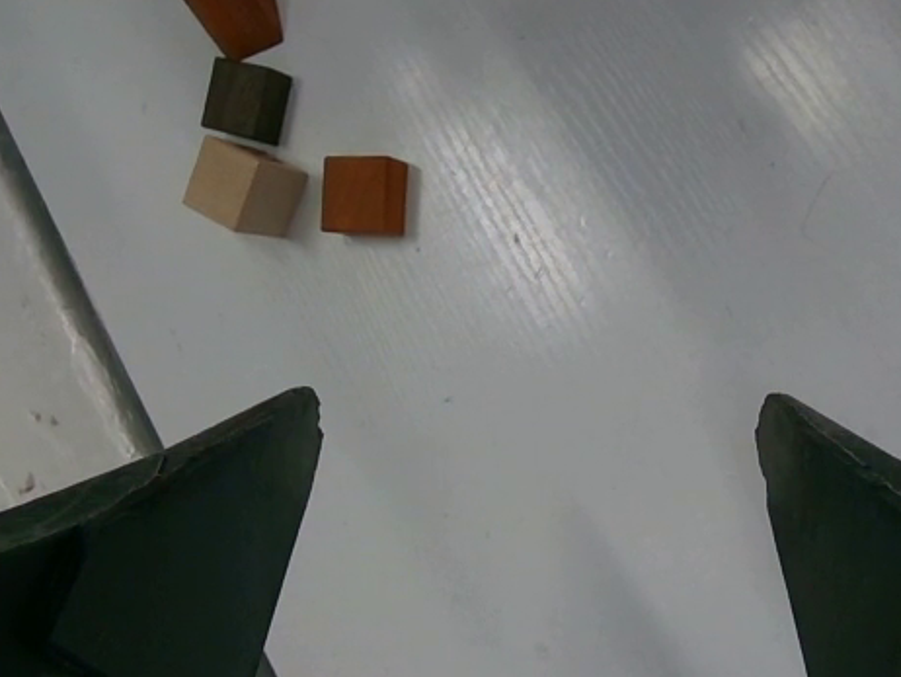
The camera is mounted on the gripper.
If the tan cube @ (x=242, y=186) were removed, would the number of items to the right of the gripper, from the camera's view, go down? No.
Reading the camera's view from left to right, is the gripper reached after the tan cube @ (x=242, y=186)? Yes.
